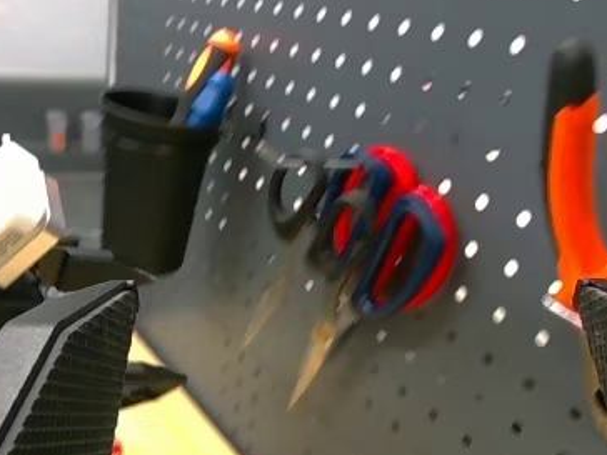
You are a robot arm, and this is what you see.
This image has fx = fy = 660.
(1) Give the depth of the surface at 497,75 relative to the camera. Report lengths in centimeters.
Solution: 28.6 centimeters
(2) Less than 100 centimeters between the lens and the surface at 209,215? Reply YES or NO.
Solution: YES
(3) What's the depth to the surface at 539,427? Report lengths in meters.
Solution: 0.287 meters
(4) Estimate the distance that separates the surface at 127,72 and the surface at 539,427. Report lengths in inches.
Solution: 20.4 inches
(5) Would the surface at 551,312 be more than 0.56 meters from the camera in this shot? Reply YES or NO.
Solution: NO
